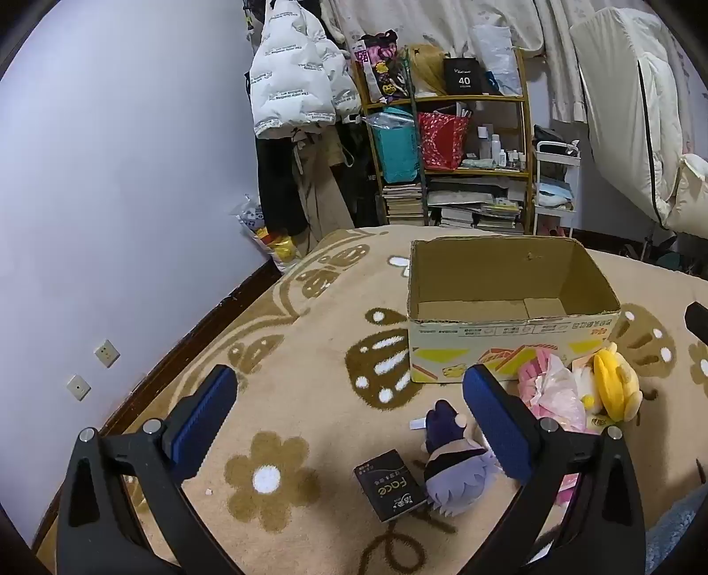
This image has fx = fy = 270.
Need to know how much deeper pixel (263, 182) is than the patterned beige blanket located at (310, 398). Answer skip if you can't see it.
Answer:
around 75.8 centimeters
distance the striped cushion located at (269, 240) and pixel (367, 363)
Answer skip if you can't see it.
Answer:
skip
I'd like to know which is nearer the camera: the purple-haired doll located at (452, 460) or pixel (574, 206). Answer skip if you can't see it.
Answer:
the purple-haired doll located at (452, 460)
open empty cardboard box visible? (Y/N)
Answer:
Y
